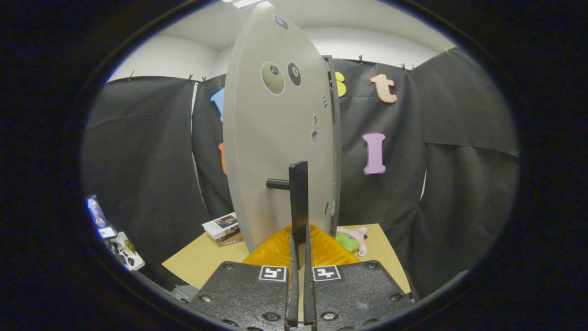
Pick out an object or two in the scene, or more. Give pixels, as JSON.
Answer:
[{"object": "light wooden table", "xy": [197, 261]}, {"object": "grey shoe cabinet door", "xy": [271, 147]}, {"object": "black vertical handle bar", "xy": [298, 193]}, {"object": "short black post", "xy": [277, 184]}]

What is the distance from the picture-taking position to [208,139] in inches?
29.16

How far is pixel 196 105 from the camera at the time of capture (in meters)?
0.72

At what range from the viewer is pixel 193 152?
0.77 metres

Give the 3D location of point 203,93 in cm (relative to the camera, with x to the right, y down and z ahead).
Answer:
(-62.9, -56.8, 70.6)

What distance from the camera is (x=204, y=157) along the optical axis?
76.0cm

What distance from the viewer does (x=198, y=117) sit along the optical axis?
0.73m

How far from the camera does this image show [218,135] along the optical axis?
0.74m

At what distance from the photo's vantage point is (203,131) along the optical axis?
0.74 metres

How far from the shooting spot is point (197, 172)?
2.611 feet
